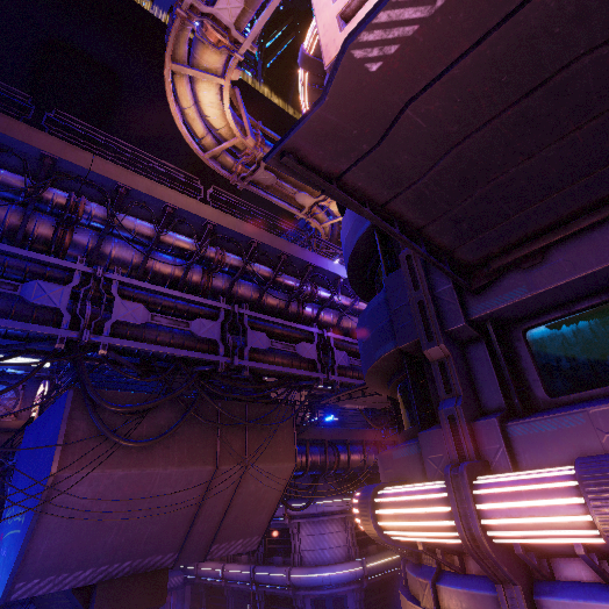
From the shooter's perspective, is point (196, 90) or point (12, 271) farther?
point (196, 90)

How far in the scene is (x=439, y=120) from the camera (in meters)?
3.70

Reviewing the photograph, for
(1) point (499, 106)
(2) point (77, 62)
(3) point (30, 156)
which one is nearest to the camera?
(1) point (499, 106)

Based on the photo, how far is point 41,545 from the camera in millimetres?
12861

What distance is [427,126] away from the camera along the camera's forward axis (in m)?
3.75

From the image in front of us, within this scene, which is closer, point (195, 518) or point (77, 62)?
point (195, 518)

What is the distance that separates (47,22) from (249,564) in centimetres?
6930

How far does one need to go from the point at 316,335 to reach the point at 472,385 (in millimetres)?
11752

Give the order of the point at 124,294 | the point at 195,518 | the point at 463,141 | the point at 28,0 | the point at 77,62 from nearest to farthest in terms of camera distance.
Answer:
the point at 463,141 < the point at 124,294 < the point at 195,518 < the point at 28,0 < the point at 77,62

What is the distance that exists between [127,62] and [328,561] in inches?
2657

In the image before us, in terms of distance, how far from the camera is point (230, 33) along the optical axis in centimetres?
1297

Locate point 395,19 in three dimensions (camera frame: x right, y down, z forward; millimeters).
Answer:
(713, -2230, 2777)

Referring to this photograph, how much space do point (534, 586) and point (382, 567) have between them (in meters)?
32.1

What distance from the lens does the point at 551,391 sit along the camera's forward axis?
5.71 m

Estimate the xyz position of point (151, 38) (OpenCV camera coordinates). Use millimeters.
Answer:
(-23477, -40960, 55978)

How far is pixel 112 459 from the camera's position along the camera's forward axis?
13384 millimetres

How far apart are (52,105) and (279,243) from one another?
56.7 metres

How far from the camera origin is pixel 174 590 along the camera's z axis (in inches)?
1527

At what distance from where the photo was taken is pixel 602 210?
4.85 metres

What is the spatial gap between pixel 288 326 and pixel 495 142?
13.4m

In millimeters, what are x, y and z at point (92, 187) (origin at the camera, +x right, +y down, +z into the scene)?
(-6636, -3689, 11687)

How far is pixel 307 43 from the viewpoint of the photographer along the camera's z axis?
1208 centimetres

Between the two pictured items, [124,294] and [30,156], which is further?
[124,294]
